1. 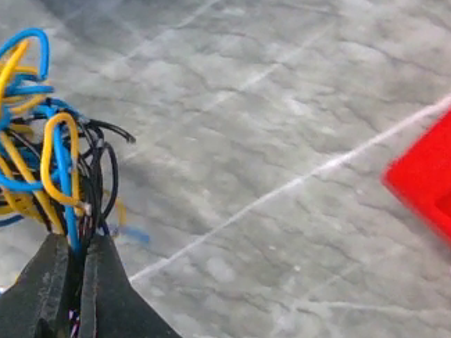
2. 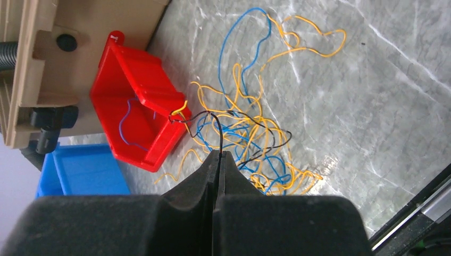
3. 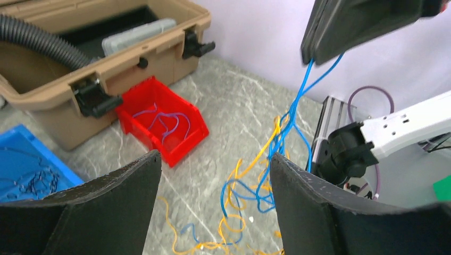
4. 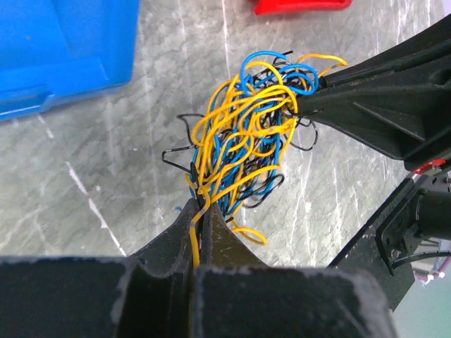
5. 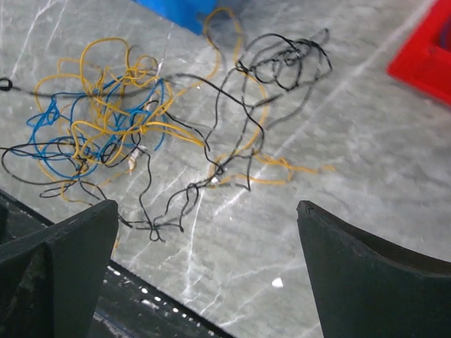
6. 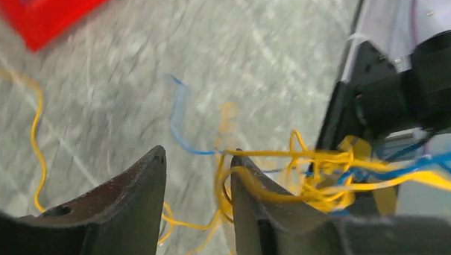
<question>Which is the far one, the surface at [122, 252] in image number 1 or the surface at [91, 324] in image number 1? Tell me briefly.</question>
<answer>The surface at [122, 252] in image number 1, I'd say.</answer>
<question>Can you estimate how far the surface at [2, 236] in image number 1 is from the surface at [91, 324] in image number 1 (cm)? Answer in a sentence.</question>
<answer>They're about 15.1 cm apart.</answer>
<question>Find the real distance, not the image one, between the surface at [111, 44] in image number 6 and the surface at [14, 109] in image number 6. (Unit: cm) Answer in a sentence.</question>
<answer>It's about 8.9 cm.</answer>
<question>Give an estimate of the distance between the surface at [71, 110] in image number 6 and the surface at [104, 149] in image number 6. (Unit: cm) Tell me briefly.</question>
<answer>About 3.8 cm apart.</answer>
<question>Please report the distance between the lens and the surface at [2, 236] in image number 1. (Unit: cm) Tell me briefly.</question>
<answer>Depth: 22.1 cm.</answer>
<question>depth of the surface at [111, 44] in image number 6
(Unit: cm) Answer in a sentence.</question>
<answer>I'd estimate 25.9 cm.</answer>
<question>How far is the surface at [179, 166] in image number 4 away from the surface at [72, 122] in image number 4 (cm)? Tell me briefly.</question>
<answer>About 7.9 cm.</answer>
